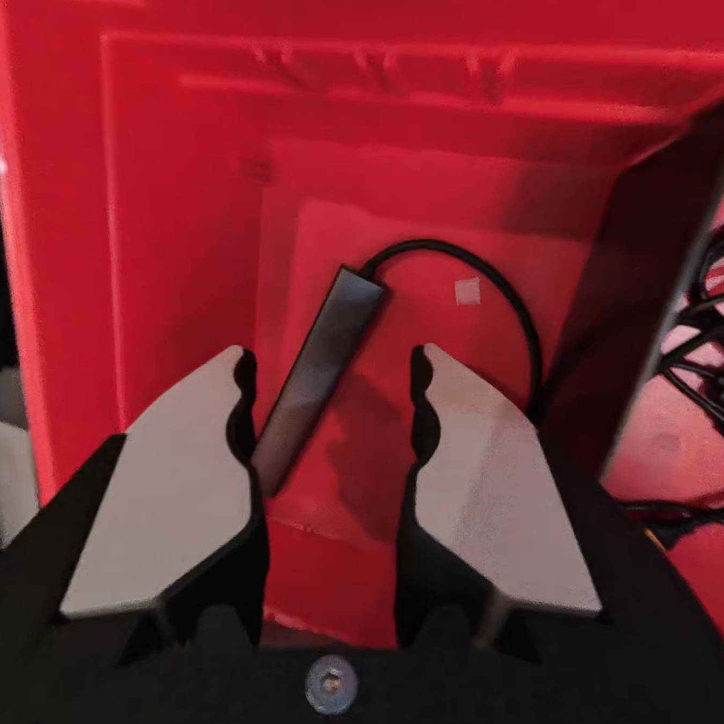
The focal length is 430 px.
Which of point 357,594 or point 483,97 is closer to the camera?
point 483,97

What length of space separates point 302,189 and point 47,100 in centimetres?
9.6

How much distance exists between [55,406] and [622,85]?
0.155 metres

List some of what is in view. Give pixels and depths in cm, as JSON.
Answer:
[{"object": "slim dark-grey cabled hub", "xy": [314, 378], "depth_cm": 19.1}, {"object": "red plastic bin", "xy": [180, 146], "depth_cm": 13.5}]

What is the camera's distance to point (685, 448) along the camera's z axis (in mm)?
170

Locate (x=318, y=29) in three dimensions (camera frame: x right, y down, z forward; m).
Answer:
(-0.009, -0.066, 0.089)

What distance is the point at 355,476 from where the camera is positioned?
0.688ft

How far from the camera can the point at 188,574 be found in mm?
61

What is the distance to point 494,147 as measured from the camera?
149 mm

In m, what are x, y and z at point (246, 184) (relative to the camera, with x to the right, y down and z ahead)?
(-0.047, -0.069, 0.172)

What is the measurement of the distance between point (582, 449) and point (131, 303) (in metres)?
0.138

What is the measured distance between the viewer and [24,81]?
3.57 inches

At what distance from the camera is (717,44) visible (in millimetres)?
78

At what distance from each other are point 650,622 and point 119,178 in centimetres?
14.7

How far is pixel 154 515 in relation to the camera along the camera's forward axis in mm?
70

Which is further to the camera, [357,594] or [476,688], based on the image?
[357,594]

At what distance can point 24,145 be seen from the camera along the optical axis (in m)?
0.094
